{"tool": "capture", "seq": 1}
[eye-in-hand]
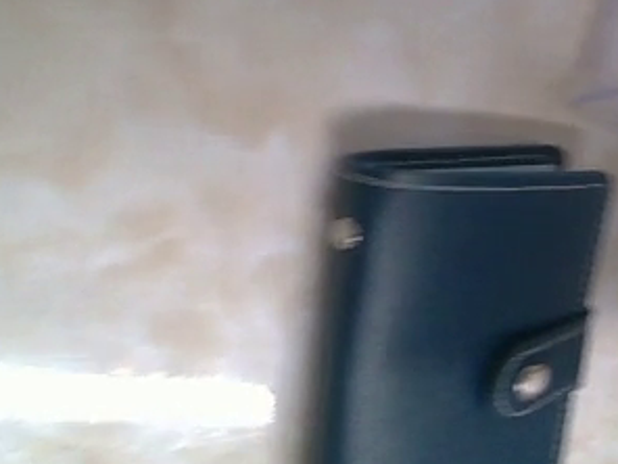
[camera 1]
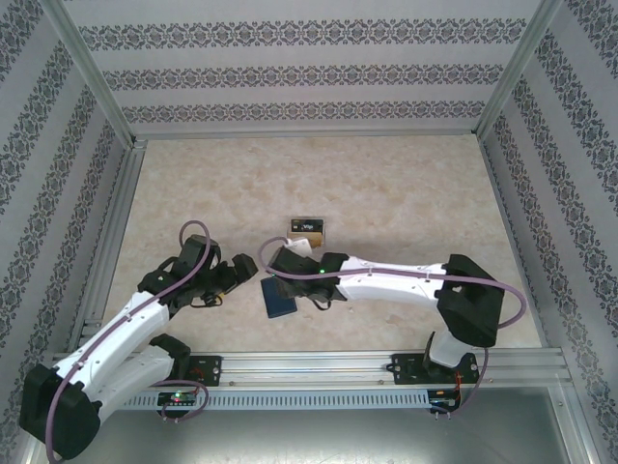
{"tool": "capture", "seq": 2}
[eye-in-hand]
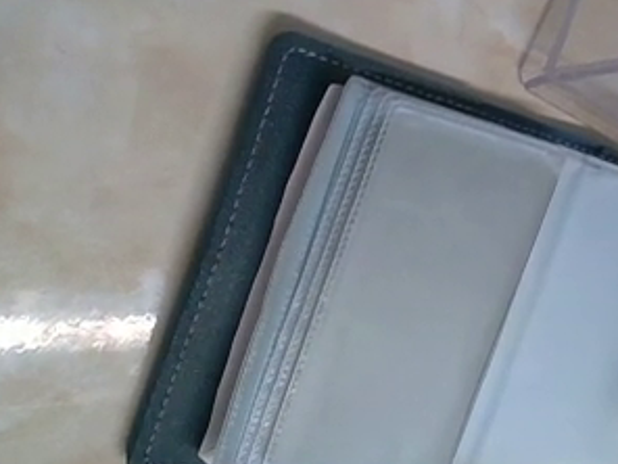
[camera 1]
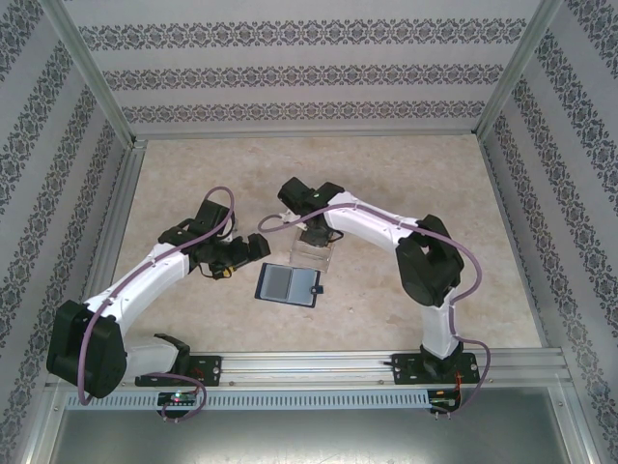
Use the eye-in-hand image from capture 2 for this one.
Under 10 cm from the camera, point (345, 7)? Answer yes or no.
No.
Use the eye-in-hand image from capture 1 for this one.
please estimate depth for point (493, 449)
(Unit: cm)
21.2 cm.
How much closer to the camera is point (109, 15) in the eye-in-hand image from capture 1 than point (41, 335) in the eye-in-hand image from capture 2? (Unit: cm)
2.4 cm.
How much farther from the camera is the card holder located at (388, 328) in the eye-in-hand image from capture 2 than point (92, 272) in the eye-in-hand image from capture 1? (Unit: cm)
3.3 cm.
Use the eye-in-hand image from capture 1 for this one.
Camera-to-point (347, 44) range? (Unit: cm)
17.7 cm.
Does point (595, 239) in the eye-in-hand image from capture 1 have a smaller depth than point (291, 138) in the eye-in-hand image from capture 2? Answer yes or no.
No.
